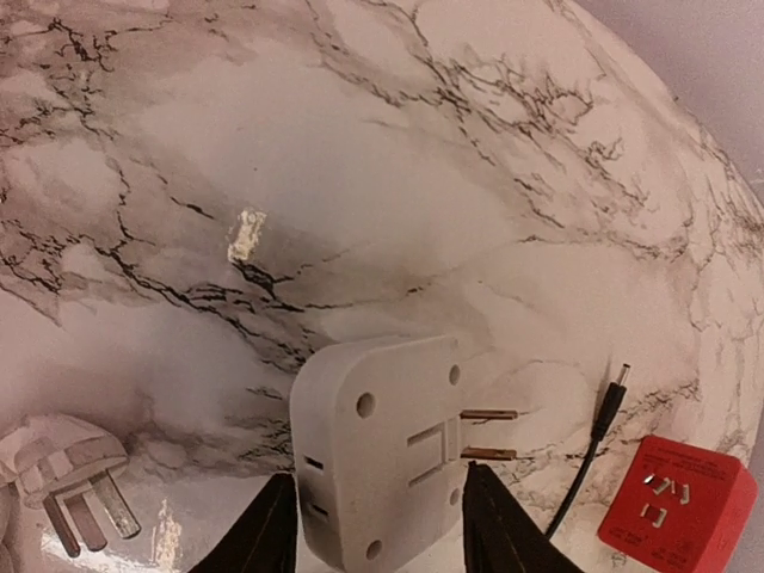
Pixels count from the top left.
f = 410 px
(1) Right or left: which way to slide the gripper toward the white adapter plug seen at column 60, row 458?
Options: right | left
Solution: left
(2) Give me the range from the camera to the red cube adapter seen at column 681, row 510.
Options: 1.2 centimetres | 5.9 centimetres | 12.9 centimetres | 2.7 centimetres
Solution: 12.9 centimetres
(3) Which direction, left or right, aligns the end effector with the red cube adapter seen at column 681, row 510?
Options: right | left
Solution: right
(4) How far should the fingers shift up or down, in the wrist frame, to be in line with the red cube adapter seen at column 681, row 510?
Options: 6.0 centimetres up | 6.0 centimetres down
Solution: 6.0 centimetres down
